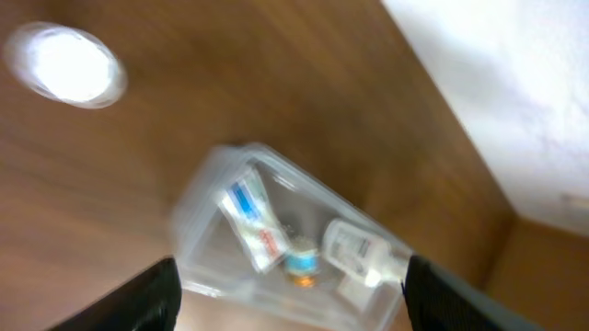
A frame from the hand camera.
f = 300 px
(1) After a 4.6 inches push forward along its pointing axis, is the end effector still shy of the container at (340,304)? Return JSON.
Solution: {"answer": true}
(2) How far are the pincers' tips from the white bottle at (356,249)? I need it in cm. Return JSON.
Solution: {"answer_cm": 31.7}
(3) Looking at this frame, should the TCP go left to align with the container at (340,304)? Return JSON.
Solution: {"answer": false}
